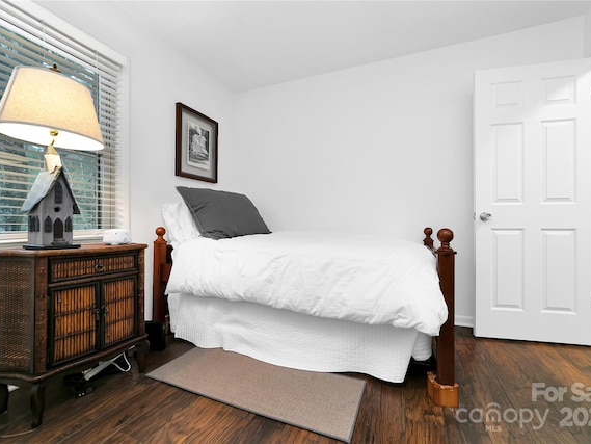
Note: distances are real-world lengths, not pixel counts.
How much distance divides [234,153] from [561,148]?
9.98ft

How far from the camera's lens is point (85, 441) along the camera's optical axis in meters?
1.16

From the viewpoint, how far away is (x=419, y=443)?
3.64 feet

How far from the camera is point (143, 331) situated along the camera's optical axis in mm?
1714

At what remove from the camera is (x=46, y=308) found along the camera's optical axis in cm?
127

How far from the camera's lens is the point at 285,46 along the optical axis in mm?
2628

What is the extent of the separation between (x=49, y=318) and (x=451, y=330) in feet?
5.86

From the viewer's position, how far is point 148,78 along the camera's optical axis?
2.37 metres

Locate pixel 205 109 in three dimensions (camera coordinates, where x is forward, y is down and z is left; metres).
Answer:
(3.03, -1.13, 0.91)

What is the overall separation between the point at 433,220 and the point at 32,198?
8.96 feet

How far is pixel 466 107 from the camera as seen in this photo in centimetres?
253

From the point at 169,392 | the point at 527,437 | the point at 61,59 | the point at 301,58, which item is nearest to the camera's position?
the point at 527,437

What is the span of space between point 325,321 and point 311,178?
1.80 m

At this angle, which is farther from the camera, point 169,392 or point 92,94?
point 92,94

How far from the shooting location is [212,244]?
196cm

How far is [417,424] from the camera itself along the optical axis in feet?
4.00

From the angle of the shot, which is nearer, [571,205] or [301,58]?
[571,205]

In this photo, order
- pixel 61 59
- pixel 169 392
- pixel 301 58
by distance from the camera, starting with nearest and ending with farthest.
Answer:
pixel 169 392, pixel 61 59, pixel 301 58

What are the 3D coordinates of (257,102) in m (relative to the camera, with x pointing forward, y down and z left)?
(3.41, -1.37, 0.44)

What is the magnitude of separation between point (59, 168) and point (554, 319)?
320 centimetres

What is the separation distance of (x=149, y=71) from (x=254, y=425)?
8.30ft

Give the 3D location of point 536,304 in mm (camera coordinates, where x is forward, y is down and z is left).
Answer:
(2150, 612, -1801)

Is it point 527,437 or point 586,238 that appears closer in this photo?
point 527,437
